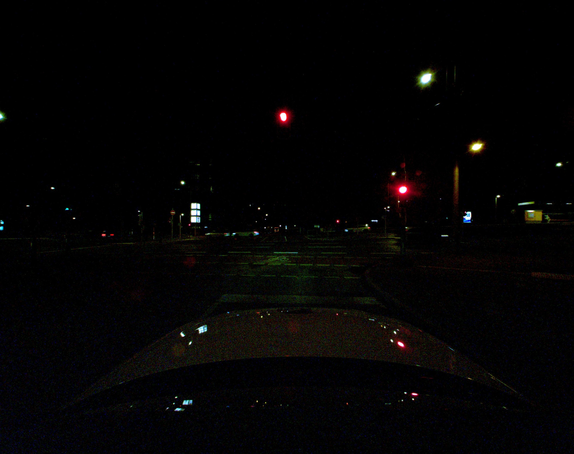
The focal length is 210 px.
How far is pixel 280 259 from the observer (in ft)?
34.3

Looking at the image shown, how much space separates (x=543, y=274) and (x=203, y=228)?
188 ft

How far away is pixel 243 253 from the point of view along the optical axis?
12715 millimetres

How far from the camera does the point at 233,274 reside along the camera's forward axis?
699cm

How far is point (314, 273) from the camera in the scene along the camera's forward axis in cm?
735

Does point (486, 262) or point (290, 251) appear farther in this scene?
point (290, 251)

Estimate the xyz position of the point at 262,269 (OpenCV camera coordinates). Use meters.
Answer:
(-1.04, 1.60, 7.91)

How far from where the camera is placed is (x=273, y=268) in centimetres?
834

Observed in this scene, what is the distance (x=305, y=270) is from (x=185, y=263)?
17.8ft

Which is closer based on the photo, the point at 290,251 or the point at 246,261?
the point at 246,261

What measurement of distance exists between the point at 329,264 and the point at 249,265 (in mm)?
3355

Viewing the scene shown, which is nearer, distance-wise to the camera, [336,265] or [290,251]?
[336,265]

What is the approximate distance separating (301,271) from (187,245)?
659 inches

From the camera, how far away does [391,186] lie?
4872 centimetres

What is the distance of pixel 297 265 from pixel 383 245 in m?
10.8

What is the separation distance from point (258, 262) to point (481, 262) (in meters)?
8.84

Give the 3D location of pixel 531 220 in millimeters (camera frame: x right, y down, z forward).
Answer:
(35597, -726, 31802)

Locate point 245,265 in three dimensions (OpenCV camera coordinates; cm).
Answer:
(-191, 162, 894)

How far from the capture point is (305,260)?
33.8 ft

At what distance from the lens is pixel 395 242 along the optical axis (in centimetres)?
1899

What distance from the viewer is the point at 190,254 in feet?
41.1
